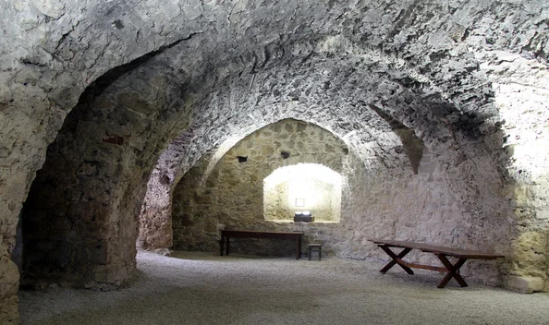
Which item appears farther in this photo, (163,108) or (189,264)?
(189,264)

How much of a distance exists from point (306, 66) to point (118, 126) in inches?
76.2

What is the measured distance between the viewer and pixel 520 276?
4.78 meters

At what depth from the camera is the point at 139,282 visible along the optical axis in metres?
4.72

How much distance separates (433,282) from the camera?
17.5 ft

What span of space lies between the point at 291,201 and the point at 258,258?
1.96m

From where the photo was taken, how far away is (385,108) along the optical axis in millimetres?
5692

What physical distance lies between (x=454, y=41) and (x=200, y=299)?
3.13 meters

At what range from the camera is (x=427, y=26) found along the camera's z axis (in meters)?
3.67

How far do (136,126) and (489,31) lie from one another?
10.1 feet

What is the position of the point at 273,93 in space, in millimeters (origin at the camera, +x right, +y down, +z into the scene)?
(-17, -836, 5583)

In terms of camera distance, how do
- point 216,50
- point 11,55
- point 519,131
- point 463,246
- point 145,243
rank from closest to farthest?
point 11,55 → point 216,50 → point 519,131 → point 463,246 → point 145,243

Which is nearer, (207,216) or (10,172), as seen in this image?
(10,172)

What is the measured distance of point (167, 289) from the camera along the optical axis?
4.53 m

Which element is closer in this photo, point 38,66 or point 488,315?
point 38,66

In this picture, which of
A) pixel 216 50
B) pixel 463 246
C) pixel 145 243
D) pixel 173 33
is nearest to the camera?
pixel 173 33

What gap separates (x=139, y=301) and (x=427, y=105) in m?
3.58

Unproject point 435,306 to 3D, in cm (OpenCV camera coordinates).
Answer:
(142, 128, 406)

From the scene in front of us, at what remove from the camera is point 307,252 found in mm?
8131

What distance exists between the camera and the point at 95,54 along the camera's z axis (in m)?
2.70

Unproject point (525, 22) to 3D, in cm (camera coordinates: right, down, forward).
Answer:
(187, -104, 342)

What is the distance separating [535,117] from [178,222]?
5.93m

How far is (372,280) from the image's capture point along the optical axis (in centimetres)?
549
